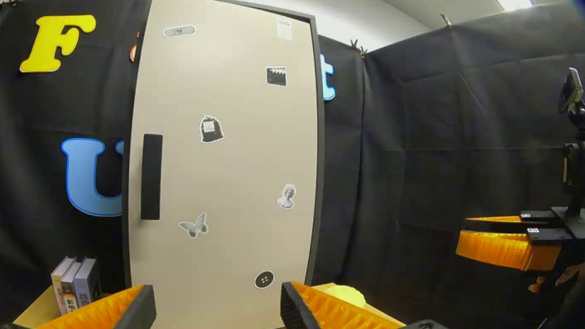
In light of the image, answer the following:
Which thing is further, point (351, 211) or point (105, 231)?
point (351, 211)

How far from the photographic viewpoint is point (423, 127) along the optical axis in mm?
1171

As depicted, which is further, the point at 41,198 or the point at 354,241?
the point at 354,241

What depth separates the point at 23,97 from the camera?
0.56 metres

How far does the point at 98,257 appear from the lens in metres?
0.71

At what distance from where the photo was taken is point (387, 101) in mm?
1340

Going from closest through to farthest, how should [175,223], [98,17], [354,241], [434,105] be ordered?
[175,223], [98,17], [434,105], [354,241]

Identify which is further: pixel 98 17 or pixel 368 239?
pixel 368 239

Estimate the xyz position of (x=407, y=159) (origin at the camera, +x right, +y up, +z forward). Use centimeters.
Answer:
(57.6, 2.5, 123.7)

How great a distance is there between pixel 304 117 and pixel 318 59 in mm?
170

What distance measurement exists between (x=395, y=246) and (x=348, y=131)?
696mm

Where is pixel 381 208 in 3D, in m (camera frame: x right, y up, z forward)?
(0.472, -0.248, 1.330)

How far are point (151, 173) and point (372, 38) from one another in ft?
6.13

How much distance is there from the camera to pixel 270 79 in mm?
518

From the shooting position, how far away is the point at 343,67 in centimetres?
134.4

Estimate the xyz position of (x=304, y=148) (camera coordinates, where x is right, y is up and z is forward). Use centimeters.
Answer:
(2.5, 3.6, 54.9)

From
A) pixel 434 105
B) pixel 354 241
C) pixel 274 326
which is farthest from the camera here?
pixel 354 241

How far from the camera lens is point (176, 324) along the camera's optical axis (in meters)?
0.45

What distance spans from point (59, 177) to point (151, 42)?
65.3 cm

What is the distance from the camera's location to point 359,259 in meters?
1.36

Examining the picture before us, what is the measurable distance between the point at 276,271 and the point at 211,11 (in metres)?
0.65

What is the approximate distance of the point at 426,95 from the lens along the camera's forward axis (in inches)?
45.15

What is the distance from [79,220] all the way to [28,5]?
3.624 ft
